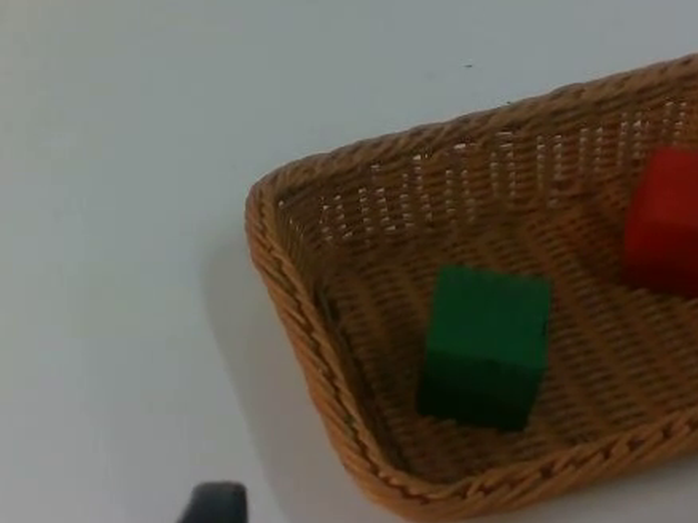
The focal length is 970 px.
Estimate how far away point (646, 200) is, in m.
0.456
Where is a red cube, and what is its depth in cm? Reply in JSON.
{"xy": [694, 212], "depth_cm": 44.6}
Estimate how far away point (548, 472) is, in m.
0.363
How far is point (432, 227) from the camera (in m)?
0.502
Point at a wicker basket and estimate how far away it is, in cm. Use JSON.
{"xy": [513, 188], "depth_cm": 50.6}
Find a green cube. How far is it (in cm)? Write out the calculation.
Pixel: (485, 364)
Edges: (475, 424), (498, 273)
Apparent size = √((498 − 475)² + (424 − 273)²) = 153 px
Real size ≈ 6.7 cm
Depth = focal length × real size / apparent size = 970 × 6.7 / 153 = 42.5 cm
